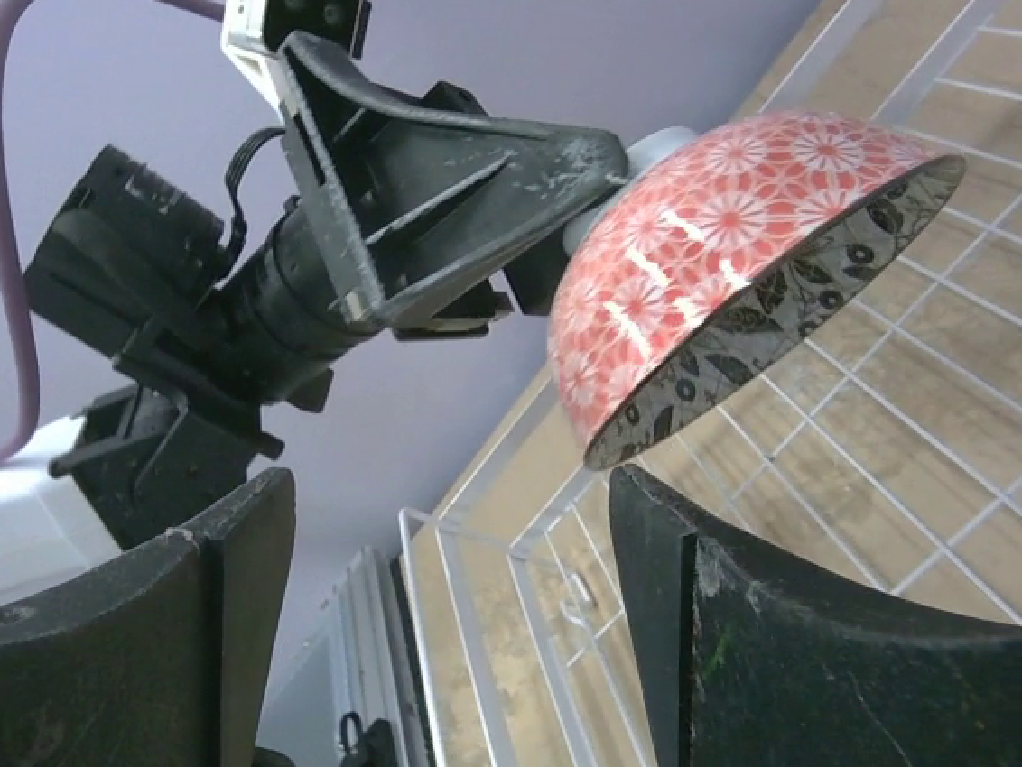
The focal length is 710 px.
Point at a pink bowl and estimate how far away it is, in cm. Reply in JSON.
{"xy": [752, 235], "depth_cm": 13.8}
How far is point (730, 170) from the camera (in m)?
0.147
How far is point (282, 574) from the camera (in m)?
0.138
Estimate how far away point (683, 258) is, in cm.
14.5
